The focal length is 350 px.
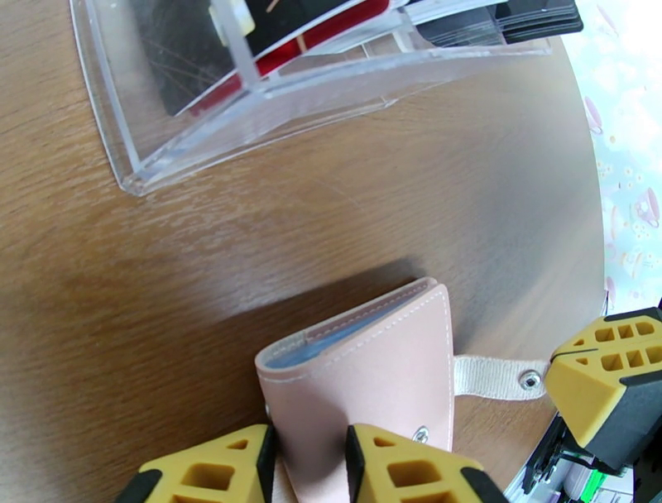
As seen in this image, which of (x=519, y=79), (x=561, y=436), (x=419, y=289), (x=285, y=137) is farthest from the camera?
(x=561, y=436)

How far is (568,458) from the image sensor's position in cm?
28.0

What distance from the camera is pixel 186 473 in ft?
0.206

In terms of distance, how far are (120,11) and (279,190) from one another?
72 millimetres

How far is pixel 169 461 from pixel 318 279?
2.58 inches

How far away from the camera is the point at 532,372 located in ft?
0.392

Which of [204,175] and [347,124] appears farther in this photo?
[347,124]

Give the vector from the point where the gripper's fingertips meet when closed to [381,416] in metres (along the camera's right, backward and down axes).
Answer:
(0.018, -0.007, -0.001)

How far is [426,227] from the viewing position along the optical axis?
12.8cm

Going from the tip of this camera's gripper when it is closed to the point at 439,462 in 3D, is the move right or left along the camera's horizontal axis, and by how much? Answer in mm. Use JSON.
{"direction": "right", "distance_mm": 25}

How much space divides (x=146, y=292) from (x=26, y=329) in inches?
1.36

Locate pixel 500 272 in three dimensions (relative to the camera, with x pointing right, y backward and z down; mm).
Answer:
(97, -165, 6)

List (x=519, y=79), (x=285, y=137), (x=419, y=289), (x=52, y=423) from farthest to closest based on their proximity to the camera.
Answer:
(x=519, y=79)
(x=419, y=289)
(x=285, y=137)
(x=52, y=423)

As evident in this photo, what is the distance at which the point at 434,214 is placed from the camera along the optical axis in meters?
0.131

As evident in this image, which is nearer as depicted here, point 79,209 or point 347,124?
point 79,209

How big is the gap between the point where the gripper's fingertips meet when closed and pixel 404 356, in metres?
0.033

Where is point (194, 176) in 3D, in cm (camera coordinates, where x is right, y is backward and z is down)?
(-3.0, -8.1, -2.1)

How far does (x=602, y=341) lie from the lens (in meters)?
0.113

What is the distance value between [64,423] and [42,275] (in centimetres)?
3.9

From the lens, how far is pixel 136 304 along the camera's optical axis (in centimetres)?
7.5

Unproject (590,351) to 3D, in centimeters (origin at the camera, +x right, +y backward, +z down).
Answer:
(11.5, -10.6, 3.8)

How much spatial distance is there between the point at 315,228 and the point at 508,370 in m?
0.102

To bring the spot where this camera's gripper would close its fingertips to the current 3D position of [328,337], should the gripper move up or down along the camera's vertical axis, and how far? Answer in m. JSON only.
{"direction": "up", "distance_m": 0.027}

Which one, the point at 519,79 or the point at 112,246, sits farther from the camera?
the point at 519,79

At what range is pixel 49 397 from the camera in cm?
6.1

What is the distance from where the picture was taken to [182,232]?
0.081m

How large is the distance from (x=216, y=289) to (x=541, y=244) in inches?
8.47
